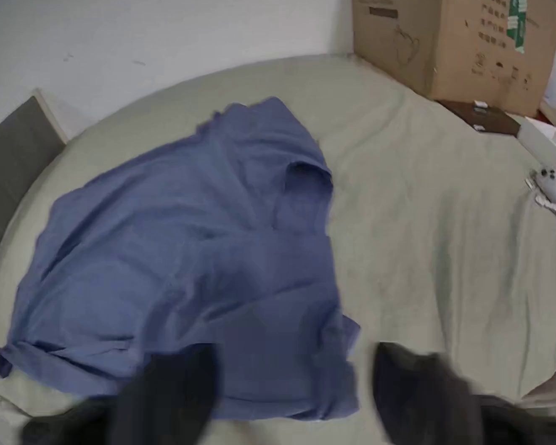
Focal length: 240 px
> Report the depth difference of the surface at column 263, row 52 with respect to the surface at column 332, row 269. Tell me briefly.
Depth difference is 0.647 m.
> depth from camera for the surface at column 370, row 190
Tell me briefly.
It's about 0.290 m away.
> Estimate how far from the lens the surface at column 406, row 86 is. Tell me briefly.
0.539 m or so.
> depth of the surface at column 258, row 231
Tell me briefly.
0.256 m from the camera.
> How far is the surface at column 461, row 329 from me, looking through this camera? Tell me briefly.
That's 0.163 m.
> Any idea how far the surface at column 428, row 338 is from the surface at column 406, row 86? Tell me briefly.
0.652 m or so.
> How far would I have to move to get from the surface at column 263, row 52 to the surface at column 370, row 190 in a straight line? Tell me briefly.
They're about 0.908 m apart.
